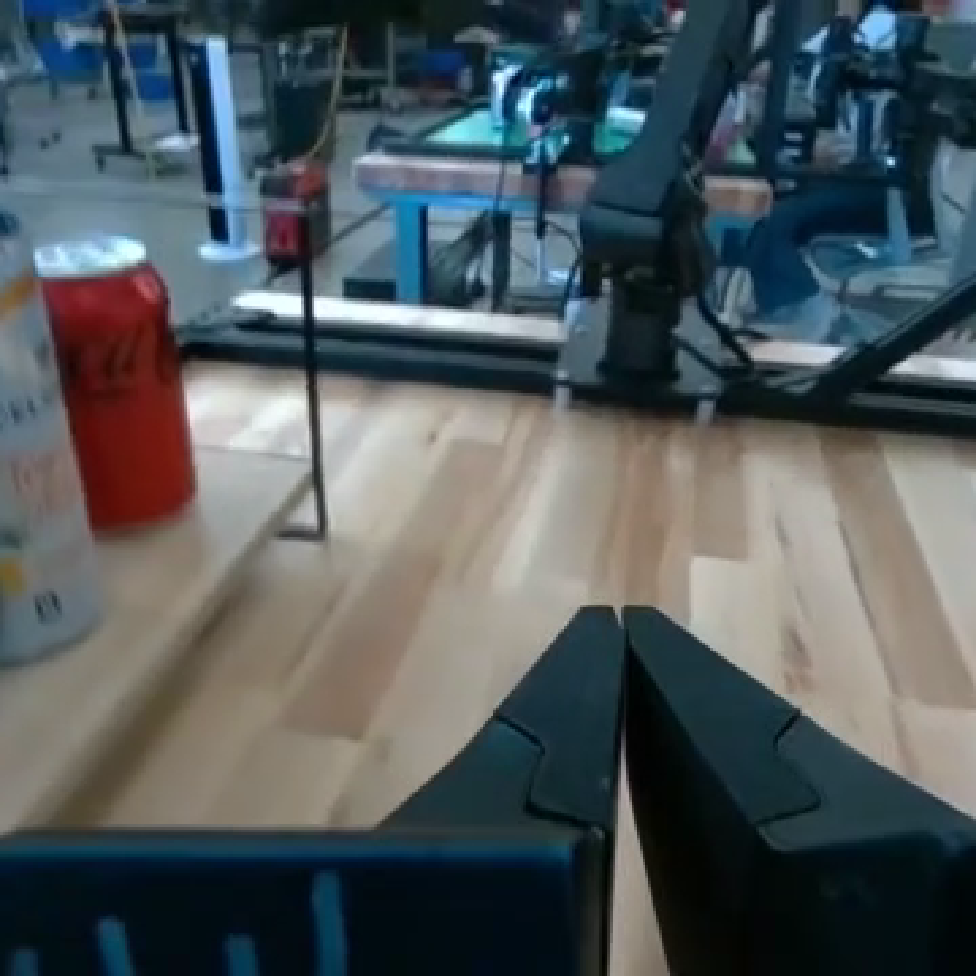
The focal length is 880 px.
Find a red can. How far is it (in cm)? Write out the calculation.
Pixel: (107, 294)
Opposite edges: (93, 238), (153, 522)
Span in the image = √((153 - 93)² + (522 - 238)²) = 290 px
Real span ≈ 12.6 cm
Distance = focal length · real span / span in the image = 880 · 12.6 / 290 = 38.2 cm
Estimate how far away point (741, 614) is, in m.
0.45
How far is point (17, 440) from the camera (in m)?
0.29
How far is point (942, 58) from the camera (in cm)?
177.8
